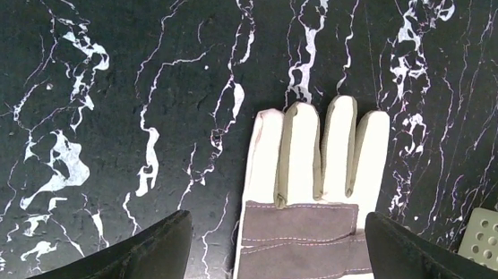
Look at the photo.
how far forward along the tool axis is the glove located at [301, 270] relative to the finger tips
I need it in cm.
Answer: 5.5 cm in the pointing direction.
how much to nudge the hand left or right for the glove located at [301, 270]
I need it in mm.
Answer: Best guess: 20 mm right.
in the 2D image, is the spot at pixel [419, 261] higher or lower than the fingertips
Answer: The spot at pixel [419, 261] is lower in the 2D image.
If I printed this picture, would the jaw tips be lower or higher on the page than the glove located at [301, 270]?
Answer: The jaw tips are higher in the picture.
